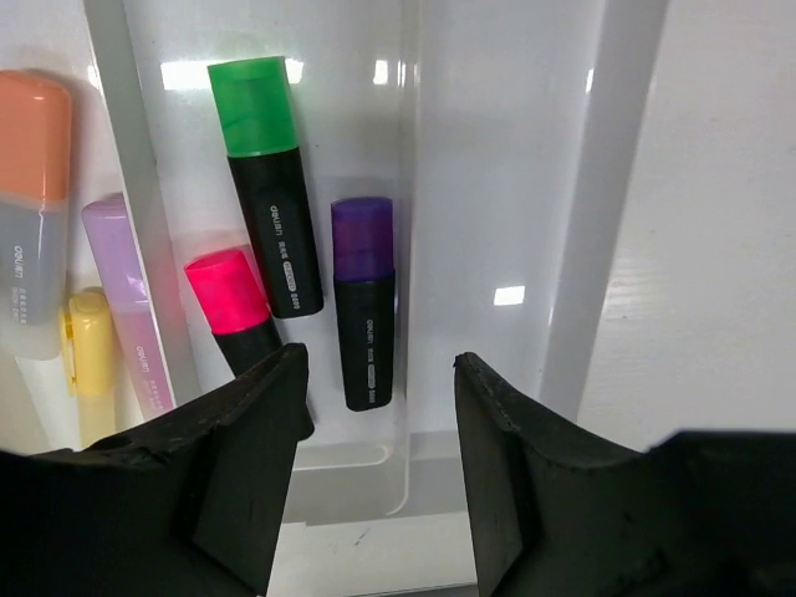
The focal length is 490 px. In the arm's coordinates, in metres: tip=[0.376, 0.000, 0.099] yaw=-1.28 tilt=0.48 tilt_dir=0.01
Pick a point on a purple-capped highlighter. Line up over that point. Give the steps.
Purple-capped highlighter: at (363, 299)
Spot straight below the gripper: (363, 280)
Gap right in the picture ≈ 0.000 m
Gap up in the picture ≈ -0.009 m
Picture right, in the arm's axes = (cos(yaw), sin(yaw)) = (cos(-1.28), sin(-1.28)) = (0.287, -0.958)
Picture up, in the arm's axes = (-sin(yaw), cos(yaw)) = (0.958, 0.287)
Move = gap right × picture right + gap up × picture up = 0.000 × (0.287, -0.958) + (-0.009) × (0.958, 0.287) = (-0.009, -0.003) m
Target = tip + move = (0.376, 0.000) + (-0.009, -0.003) = (0.367, -0.003) m
Length of the move = √((-0.009)² + (-0.003)²) = 0.009 m
Lined up already (within 0.02 m)? 0.009 < 0.02, so yes
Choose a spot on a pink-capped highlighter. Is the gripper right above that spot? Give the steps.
Pink-capped highlighter: at (230, 299)
Spot straight below the gripper: (363, 280)
Gap right in the picture ≈ -0.056 m
Gap up in the picture ≈ -0.006 m
Picture right, in the arm's axes = (cos(yaw), sin(yaw)) = (cos(-1.28), sin(-1.28)) = (0.287, -0.958)
Picture up, in the arm's axes = (-sin(yaw), cos(yaw)) = (0.958, 0.287)
Move = gap right × picture right + gap up × picture up = -0.056 × (0.287, -0.958) + (-0.006) × (0.958, 0.287) = (-0.022, 0.052) m
Target = tip + move = (0.376, 0.000) + (-0.022, 0.052) = (0.354, 0.052) m
Length of the move = √((-0.022)² + 0.052²) = 0.056 m
Lined up (within 0.02 m)? 0.056 ≥ 0.02, so no
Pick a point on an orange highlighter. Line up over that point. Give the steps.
Orange highlighter: at (31, 187)
Spot straight below the gripper: (363, 280)
Gap right in the picture ≈ -0.121 m
Gap up in the picture ≈ 0.042 m
Picture right, in the arm's axes = (cos(yaw), sin(yaw)) = (cos(-1.28), sin(-1.28)) = (0.287, -0.958)
Picture up, in the arm's axes = (-sin(yaw), cos(yaw)) = (0.958, 0.287)
Move = gap right × picture right + gap up × picture up = -0.121 × (0.287, -0.958) + 0.042 × (0.958, 0.287) = (0.006, 0.128) m
Target = tip + move = (0.376, 0.000) + (0.006, 0.128) = (0.382, 0.128) m
Length of the move = √(0.006² + 0.128²) = 0.128 m
Lined up already (within 0.02 m)? 0.128 ≥ 0.02, so no
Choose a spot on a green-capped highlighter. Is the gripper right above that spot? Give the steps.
Green-capped highlighter: at (264, 187)
Spot straight below the gripper: (363, 280)
Gap right in the picture ≈ -0.037 m
Gap up in the picture ≈ 0.040 m
Picture right, in the arm's axes = (cos(yaw), sin(yaw)) = (cos(-1.28), sin(-1.28)) = (0.287, -0.958)
Picture up, in the arm's axes = (-sin(yaw), cos(yaw)) = (0.958, 0.287)
Move = gap right × picture right + gap up × picture up = -0.037 × (0.287, -0.958) + 0.040 × (0.958, 0.287) = (0.028, 0.047) m
Target = tip + move = (0.376, 0.000) + (0.028, 0.047) = (0.404, 0.047) m
Length of the move = √(0.028² + 0.047²) = 0.055 m
Lined up (within 0.02 m)? 0.055 ≥ 0.02, so no
